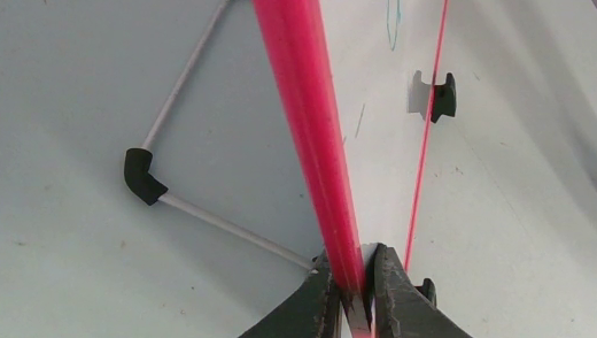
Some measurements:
Query: The surface at (495,284) is how far from the camera? A rough figure will do. Don't use digits.
Result: three hundred twenty-one millimetres
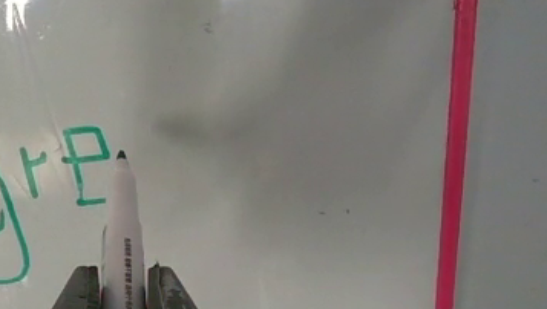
Query: The surface at (147,13) is how far from the camera? A rough figure will do. Don't use digits.
Result: two hundred two millimetres
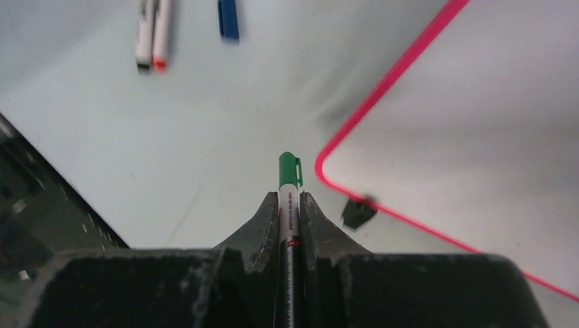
Query: The surface at (513,260) is how far from the camera? A rough figure will do. Don't use digits.
Result: two hundred fifty-six millimetres
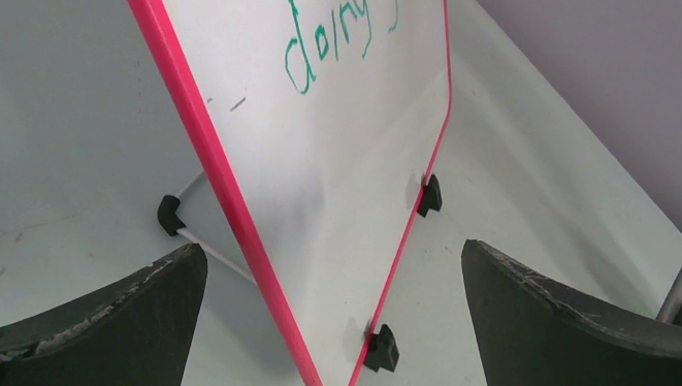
Query: The surface at (185,138) is how far from the camera? A rough figure will do. Don't use digits.
Result: three hundred nine millimetres
